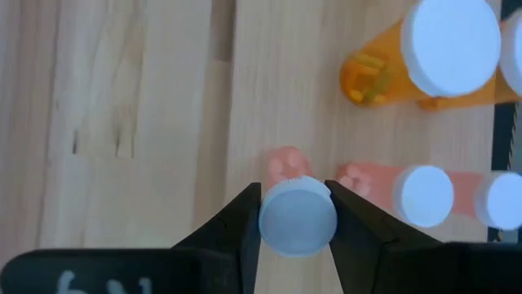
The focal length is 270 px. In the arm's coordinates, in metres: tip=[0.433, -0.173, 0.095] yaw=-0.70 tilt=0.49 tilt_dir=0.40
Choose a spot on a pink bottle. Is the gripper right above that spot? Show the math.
Pink bottle: pixel (291, 203)
Where the gripper would land: (290, 193)
Offset right in the image ≈ -0.008 m
Offset up in the image ≈ -0.001 m
Image right, in the arm's axes = (cos(yaw), sin(yaw)) = (cos(-0.70), sin(-0.70)) = (0.765, -0.644)
Image up, in the arm's axes = (-sin(yaw), cos(yaw)) = (0.644, 0.765)
Move = offset right · image right + offset up · image up = -0.008 · (0.765, -0.644) + (-0.001) · (0.644, 0.765) = (-0.007, 0.004) m
Goal = tip + move = (0.433, -0.173) + (-0.007, 0.004) = (0.426, -0.169) m
Length of the move = √((-0.007)² + 0.004²) = 0.008 m
Lined up (within 0.02 m)? 0.008 < 0.02, so yes
